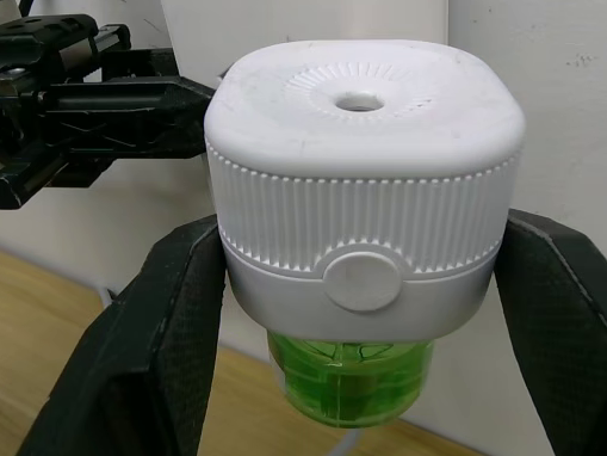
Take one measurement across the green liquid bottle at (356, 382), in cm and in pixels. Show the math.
Actual size ≈ 3.3 cm
Opposite edges: (285, 378), (421, 387)
Apparent size = √((421 - 285)² + (387 - 378)²) = 136 px
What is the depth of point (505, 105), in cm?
8.2
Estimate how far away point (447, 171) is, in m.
0.072
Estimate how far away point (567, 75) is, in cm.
17.0
